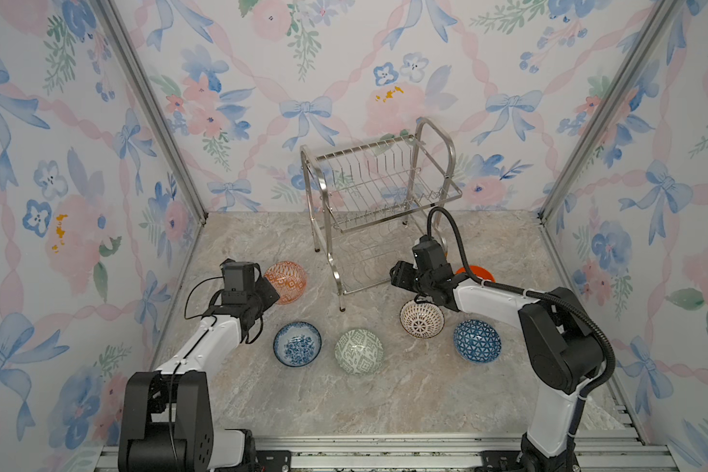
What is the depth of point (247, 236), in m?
1.17
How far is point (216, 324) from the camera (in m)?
0.60
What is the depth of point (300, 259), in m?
1.12
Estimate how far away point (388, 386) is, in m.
0.87
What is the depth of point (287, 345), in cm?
91.8
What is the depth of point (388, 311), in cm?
100.1
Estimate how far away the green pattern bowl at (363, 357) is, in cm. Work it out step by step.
Edges: (346, 374), (380, 340)
Actual size ~ 11.5 cm
Apparent size = sqrt((380 - 346)**2 + (374 - 340)**2) = 48 px
Focal length ~ 360 px
Depth = focal length * actual size / apparent size = 360 * 11.5 / 48 = 86.2 cm
